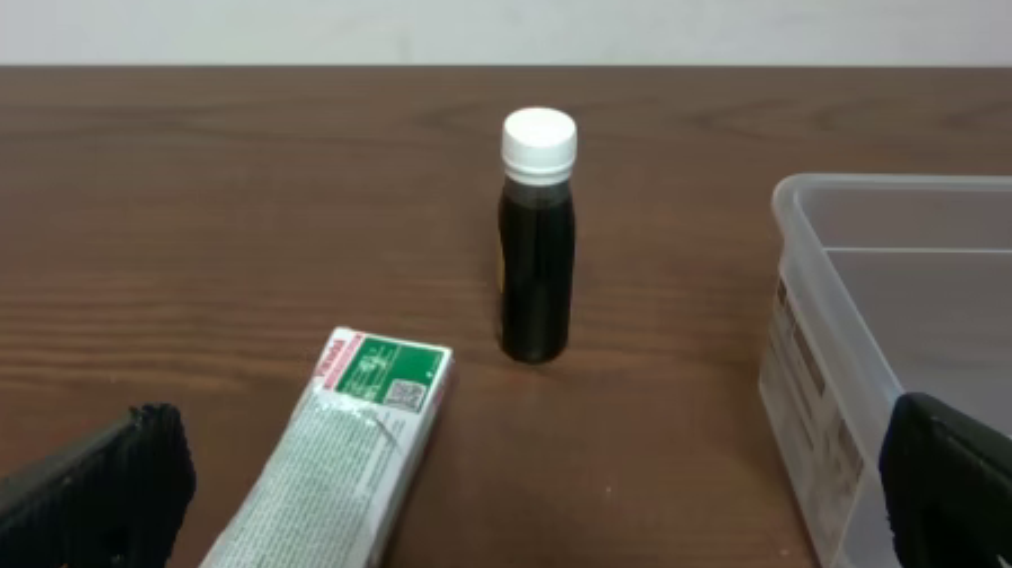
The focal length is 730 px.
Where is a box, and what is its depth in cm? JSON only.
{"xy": [305, 535], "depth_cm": 23.1}
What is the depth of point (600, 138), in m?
0.516
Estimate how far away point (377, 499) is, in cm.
24.4
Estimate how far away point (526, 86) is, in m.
0.582
